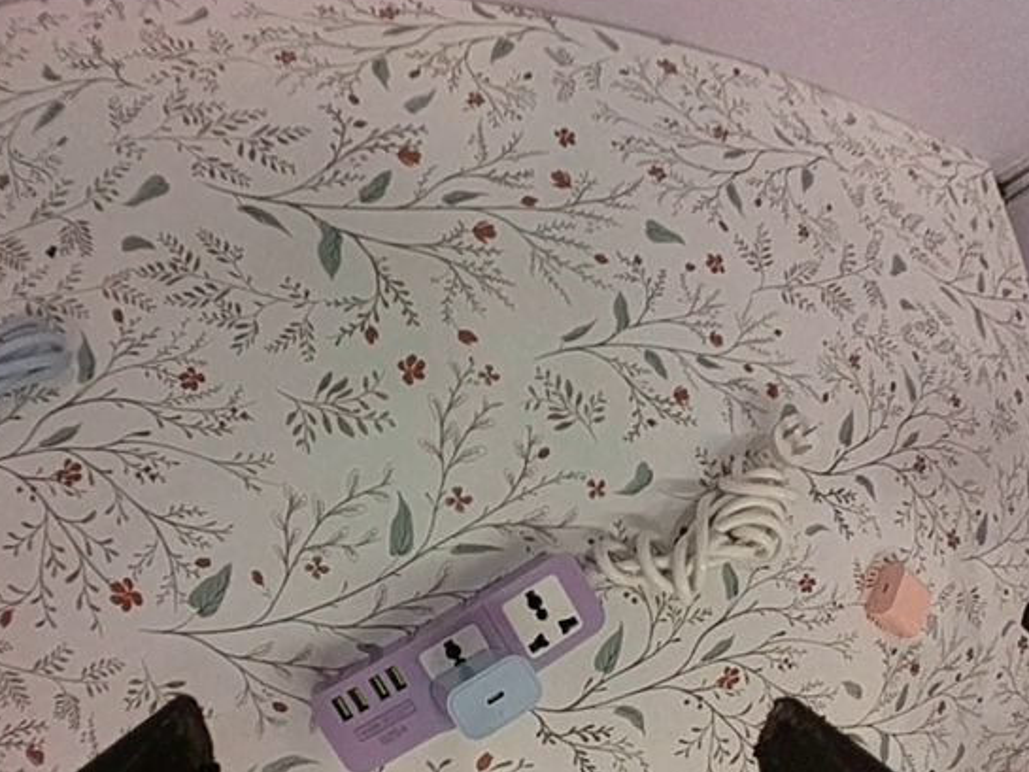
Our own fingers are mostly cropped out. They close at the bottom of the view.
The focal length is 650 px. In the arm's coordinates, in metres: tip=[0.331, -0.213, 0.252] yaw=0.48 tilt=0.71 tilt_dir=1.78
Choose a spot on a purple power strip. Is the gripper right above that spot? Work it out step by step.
Purple power strip: at (386, 708)
Spot straight below the gripper: (378, 625)
Gap right in the picture ≈ 0.003 m
Gap up in the picture ≈ -0.040 m
Picture right, in the arm's axes = (cos(yaw), sin(yaw)) = (cos(0.48), sin(0.48)) = (0.887, 0.462)
Picture up, in the arm's axes = (-sin(yaw), cos(yaw)) = (-0.462, 0.887)
Move = gap right × picture right + gap up × picture up = 0.003 × (0.887, 0.462) + (-0.040) × (-0.462, 0.887) = (0.021, -0.034) m
Target = tip + move = (0.331, -0.213) + (0.021, -0.034) = (0.352, -0.247) m
Distance to move = √(0.021² + (-0.034)²) = 0.040 m
Lined up (within 0.02 m)? 0.040 ≥ 0.02, so no
